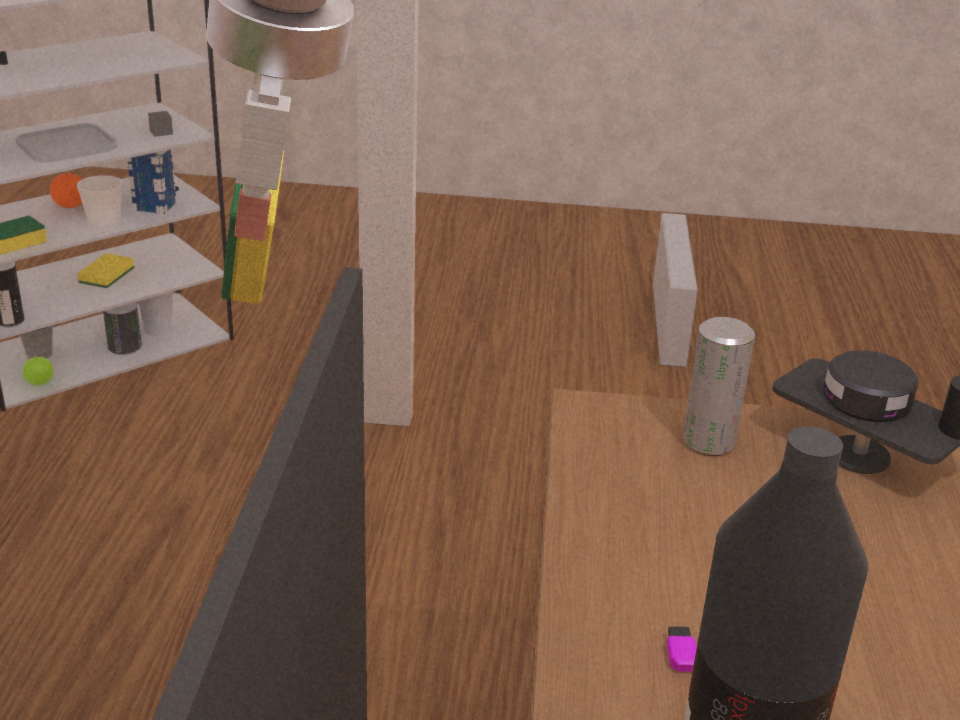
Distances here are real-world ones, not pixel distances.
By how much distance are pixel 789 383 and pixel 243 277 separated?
0.623 m

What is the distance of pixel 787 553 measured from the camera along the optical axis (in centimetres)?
66.9

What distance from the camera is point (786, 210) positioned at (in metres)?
3.484

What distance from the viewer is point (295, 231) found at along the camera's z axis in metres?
3.301

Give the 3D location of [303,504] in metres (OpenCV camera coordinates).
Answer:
(-0.153, 0.125, 1.037)

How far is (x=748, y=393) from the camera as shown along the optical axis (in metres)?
2.655

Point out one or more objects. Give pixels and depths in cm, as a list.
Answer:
- bottle (781,594): 67.0 cm

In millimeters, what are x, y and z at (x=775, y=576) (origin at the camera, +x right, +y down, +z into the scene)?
(165, 121, 671)

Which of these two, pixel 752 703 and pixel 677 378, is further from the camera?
pixel 677 378

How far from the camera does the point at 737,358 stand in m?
1.140

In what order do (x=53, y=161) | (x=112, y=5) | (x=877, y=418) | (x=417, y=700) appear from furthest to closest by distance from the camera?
(x=112, y=5) → (x=53, y=161) → (x=417, y=700) → (x=877, y=418)

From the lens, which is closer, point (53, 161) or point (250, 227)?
point (250, 227)

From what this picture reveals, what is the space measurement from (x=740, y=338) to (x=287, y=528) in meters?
0.461

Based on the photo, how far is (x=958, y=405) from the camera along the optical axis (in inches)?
43.89

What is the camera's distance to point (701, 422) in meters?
1.182

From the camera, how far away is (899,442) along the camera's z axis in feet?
3.679

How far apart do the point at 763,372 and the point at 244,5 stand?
7.242ft

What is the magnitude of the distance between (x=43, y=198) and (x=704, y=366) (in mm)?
1899
